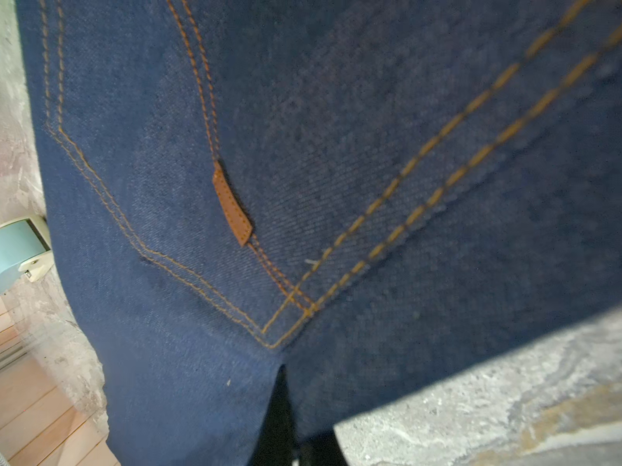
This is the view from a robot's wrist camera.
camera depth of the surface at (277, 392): 77 mm
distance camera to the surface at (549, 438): 111 mm
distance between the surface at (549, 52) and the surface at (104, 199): 187 mm
